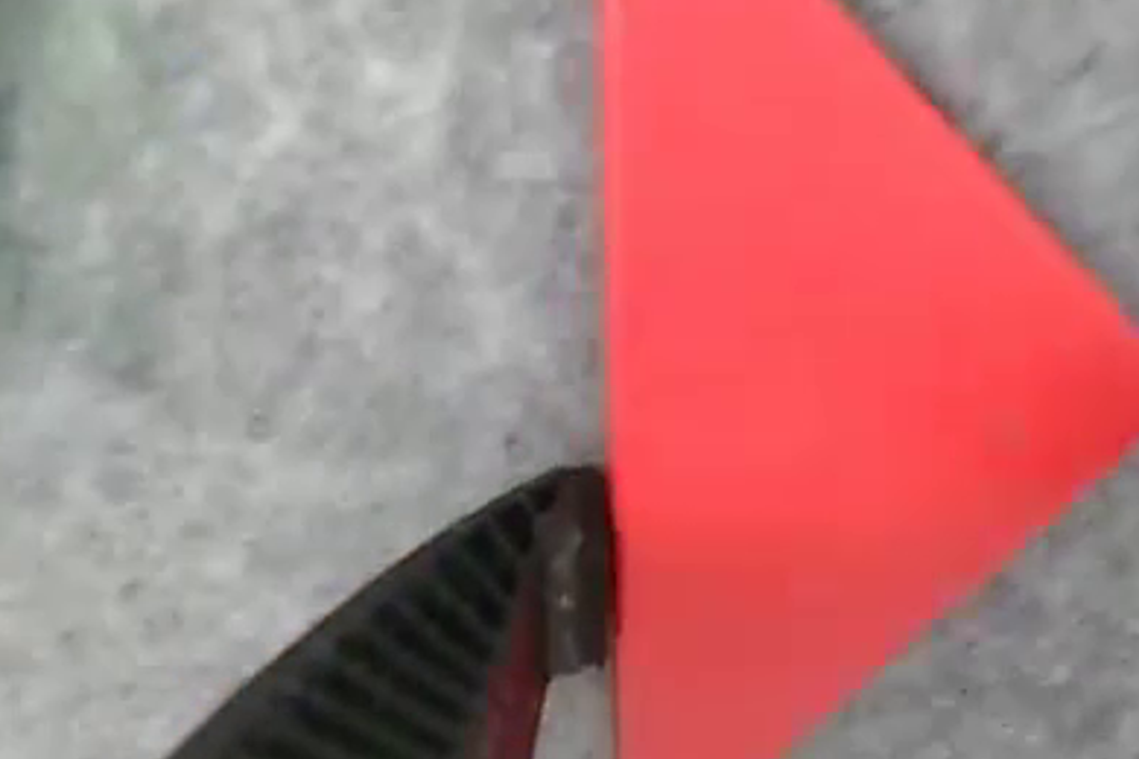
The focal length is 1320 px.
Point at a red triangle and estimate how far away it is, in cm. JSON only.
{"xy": [868, 378], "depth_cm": 10.6}
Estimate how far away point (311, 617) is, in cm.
11.6
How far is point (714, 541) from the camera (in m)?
0.11
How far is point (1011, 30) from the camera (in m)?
0.10
